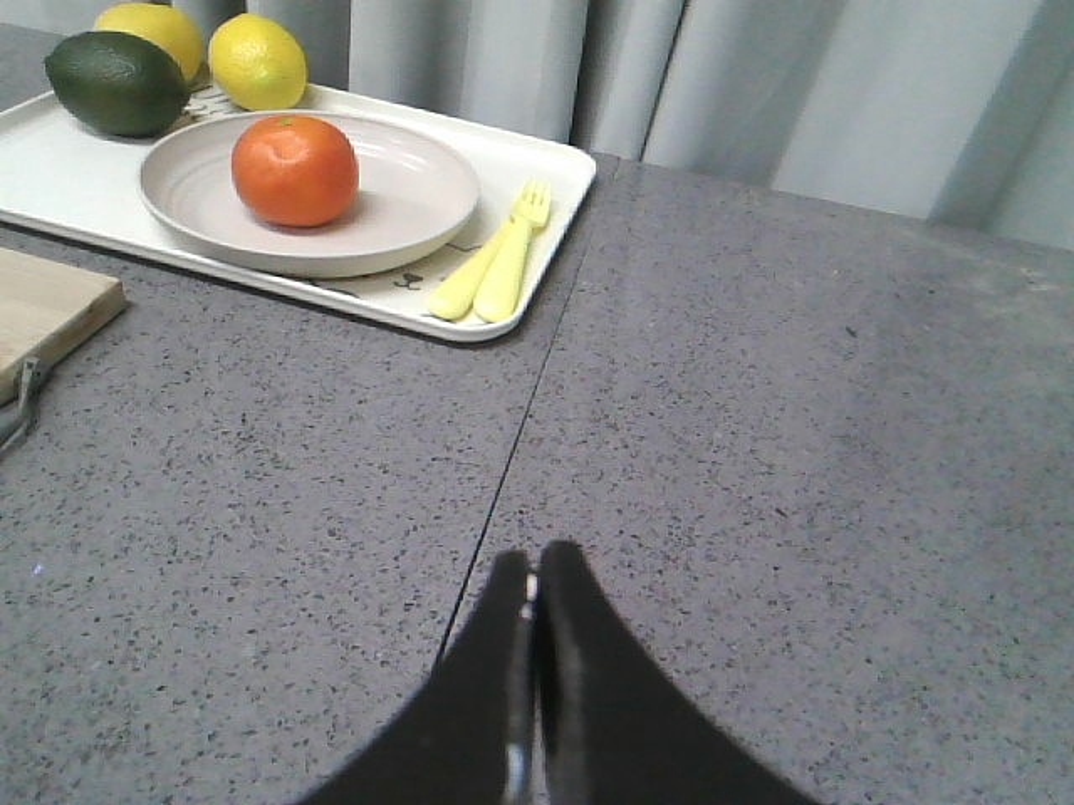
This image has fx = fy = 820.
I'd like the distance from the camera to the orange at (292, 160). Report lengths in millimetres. 455 millimetres
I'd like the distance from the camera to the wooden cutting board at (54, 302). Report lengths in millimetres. 387 millimetres
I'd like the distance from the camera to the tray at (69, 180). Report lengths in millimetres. 513 millimetres
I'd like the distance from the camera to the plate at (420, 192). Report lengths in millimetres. 545 millimetres
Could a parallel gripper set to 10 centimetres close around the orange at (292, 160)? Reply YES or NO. YES
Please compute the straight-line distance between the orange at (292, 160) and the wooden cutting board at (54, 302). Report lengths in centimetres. 14.2 centimetres
